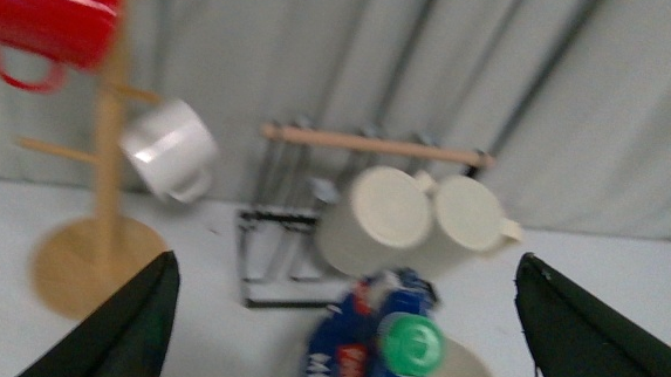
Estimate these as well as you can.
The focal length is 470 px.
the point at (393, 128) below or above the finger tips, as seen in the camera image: above
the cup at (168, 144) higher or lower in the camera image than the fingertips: higher
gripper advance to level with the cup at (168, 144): 10.4 inches
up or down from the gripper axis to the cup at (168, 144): down
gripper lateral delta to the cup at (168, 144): left: 4.5 inches
